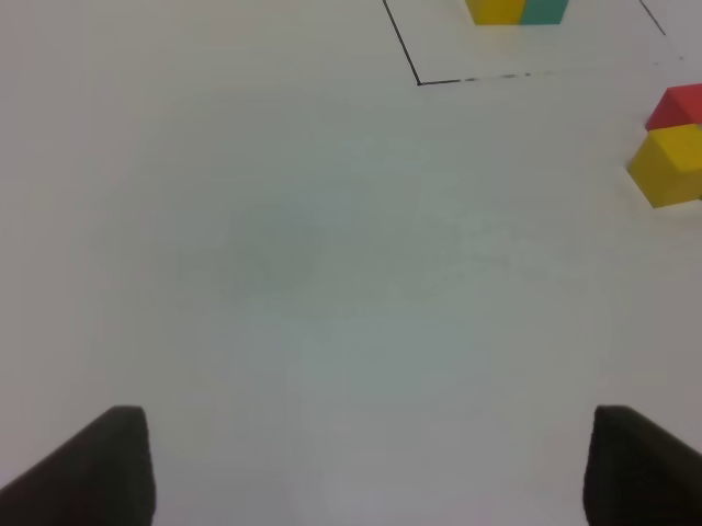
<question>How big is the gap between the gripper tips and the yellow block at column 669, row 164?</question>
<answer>~38.3 cm.</answer>
